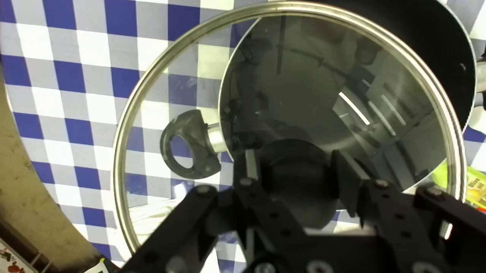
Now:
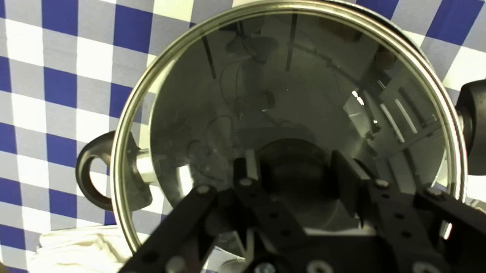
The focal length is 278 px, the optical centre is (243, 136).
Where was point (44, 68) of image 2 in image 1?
[112, 68]
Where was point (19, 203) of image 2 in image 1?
[99, 187]
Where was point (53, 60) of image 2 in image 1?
[119, 60]
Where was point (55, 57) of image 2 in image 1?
[120, 58]
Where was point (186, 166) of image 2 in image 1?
hidden
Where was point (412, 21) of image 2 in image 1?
out of view
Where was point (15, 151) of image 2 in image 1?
[92, 143]
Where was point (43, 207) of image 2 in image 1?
hidden
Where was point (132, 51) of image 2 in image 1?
hidden
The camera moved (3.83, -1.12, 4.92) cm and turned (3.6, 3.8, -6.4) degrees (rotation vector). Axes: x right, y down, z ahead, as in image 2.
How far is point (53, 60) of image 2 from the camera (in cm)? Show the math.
Same point in image 1: (119, 60)
Lens distortion: small
With the camera's turn undone = (119, 60) rotated by (-3.6, -3.8, 6.4) degrees = (107, 62)
Disparity in x = 107 - 53 = 54 px
Pixels from centre = 107 - 243 = -136 px
Depth = (focal length * move right - pixels from centre * move ahead) / disparity = (278 * 3.83 - (-136) * 4.92) / 54 = (1064.74 - (-669.12)) / 54 = 1733.86 / 54 = 32.1 cm
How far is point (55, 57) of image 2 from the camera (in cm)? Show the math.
Same point in image 1: (120, 58)
Lens distortion: small
With the camera's turn undone = (120, 58) rotated by (-3.6, -3.8, 6.4) degrees = (108, 60)
Disparity in x = 108 - 55 = 53 px
Pixels from centre = 108 - 243 = -135 px
Depth = (focal length * move right - pixels from centre * move ahead) / disparity = (278 * 3.83 - (-135) * 4.92) / 53 = (1064.74 - (-664.2)) / 53 = 1728.94 / 53 = 32.6 cm
